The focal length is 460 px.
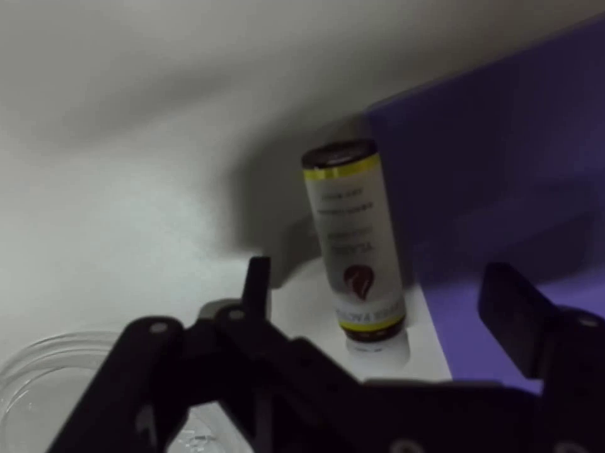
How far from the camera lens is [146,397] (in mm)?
88

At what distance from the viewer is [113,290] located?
17.8cm

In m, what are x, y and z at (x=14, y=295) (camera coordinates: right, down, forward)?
(-0.114, 0.027, 0.181)

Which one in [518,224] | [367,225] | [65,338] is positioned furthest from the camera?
[65,338]

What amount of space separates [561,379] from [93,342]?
16.7 cm

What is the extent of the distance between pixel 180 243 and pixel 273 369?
0.091 metres

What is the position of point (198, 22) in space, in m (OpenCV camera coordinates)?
(-0.032, -0.064, 0.144)

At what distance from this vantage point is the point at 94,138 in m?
0.158

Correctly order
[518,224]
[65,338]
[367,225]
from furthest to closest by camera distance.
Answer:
[65,338], [518,224], [367,225]

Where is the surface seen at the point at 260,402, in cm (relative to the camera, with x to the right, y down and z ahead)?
(-0.9, 3.8, 9.9)

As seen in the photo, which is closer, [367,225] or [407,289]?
[367,225]

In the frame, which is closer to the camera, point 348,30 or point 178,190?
point 348,30

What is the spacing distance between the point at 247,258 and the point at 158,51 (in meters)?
0.076

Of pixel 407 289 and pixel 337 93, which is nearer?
pixel 337 93

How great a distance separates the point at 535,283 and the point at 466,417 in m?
0.097

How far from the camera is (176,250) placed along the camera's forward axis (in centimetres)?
17.1

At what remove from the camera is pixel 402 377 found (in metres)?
0.186

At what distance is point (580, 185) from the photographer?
155mm

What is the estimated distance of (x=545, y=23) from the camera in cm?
14.0

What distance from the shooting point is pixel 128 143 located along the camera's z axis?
158 millimetres

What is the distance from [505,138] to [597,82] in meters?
0.030

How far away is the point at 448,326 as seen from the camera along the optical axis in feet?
0.579

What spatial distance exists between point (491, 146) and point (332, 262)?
64mm
